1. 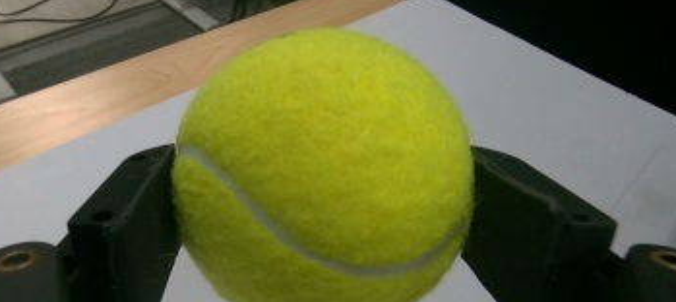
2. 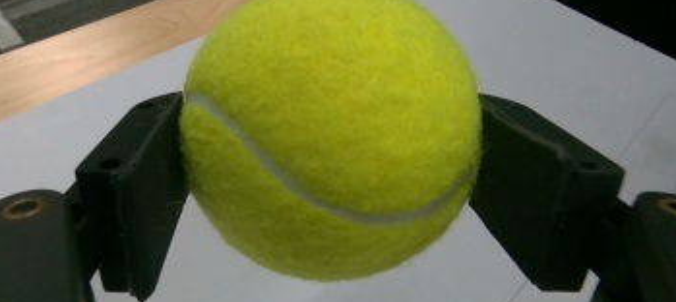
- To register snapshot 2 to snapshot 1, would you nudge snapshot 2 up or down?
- Down
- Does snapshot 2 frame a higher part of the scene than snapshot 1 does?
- No
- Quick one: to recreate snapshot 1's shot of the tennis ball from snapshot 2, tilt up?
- Yes
